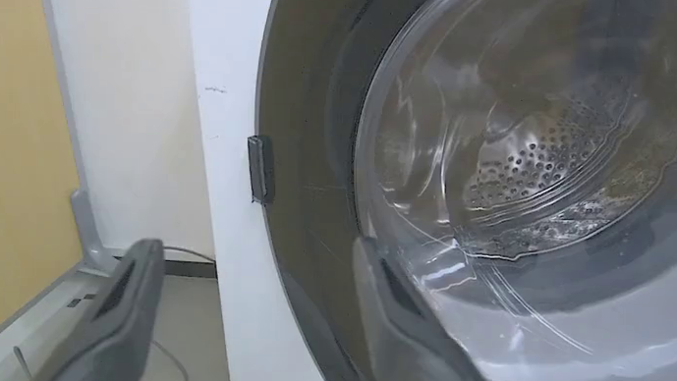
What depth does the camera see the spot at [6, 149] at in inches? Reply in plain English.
Maybe 33.2 inches.
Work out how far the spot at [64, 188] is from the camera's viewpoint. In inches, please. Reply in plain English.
Maybe 40.0 inches.
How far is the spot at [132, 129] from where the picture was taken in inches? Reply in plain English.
Approximately 41.2 inches.
